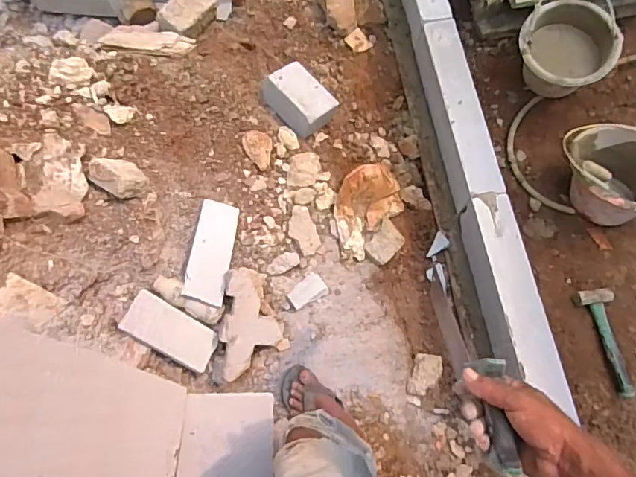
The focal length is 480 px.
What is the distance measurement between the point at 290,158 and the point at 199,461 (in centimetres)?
84.6

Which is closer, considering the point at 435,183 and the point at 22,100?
the point at 22,100

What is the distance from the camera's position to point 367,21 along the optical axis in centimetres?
178.2

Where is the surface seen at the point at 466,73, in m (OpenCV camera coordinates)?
(0.472, -0.528, 1.482)

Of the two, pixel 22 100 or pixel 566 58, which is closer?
pixel 22 100

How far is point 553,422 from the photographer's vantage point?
1.634 feet

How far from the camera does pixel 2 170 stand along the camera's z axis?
102.5 centimetres

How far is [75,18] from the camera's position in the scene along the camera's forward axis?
1.692 metres

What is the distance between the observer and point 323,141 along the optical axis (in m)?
1.575

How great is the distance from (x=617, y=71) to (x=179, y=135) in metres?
1.565

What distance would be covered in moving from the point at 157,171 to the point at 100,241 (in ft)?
0.783

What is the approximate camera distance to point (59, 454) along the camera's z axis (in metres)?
0.579

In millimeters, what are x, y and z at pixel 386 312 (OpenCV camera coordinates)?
(190, 197, 1348)

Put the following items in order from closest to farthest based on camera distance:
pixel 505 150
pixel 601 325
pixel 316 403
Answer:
pixel 316 403 < pixel 601 325 < pixel 505 150

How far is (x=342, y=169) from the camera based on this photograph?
4.895ft

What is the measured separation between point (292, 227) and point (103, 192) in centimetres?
50.5

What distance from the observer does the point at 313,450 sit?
752 millimetres

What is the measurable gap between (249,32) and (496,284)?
121.2 centimetres

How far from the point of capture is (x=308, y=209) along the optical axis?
1.407 m

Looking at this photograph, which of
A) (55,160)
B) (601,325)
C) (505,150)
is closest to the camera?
(55,160)

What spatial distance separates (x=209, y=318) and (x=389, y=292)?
56.2 centimetres

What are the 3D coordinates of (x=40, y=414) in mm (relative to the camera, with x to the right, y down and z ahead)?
(-300, 188, 541)

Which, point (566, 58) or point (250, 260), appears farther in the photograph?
point (566, 58)
